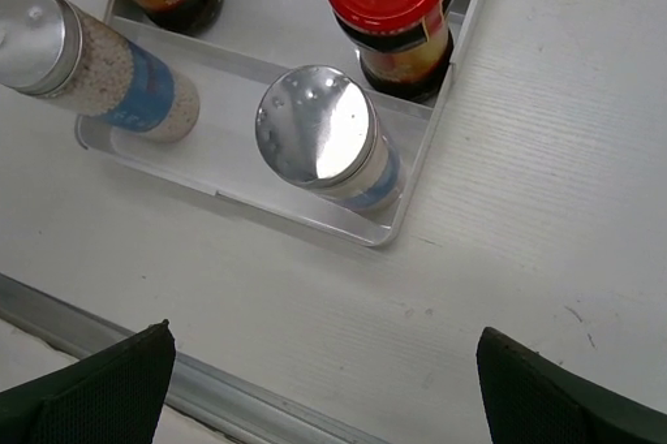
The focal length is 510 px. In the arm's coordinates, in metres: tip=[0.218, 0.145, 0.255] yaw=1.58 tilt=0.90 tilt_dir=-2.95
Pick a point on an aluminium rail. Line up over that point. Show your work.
Aluminium rail: pixel (318, 419)
Spot straight below the gripper: (411, 299)
Gap right in the image: about -0.075 m
Gap up in the image: about -0.098 m
Image right, in the arm's axes = (cos(yaw), sin(yaw)) = (cos(1.58), sin(1.58)) = (-0.009, 1.000)
Image up, in the arm's axes = (-sin(yaw), cos(yaw)) = (-1.000, -0.009)
Move = gap right * image right + gap up * image up = -0.075 * (-0.009, 1.000) + (-0.098) * (-1.000, -0.009) = (0.099, -0.074) m
Goal = tip + move = (0.218, 0.145) + (0.099, -0.074) = (0.317, 0.071) m
Distance to move = sqrt(0.099^2 + (-0.074)^2) = 0.124 m
Lined up before the move (within 0.02 m)? 0.124 >= 0.02, so no
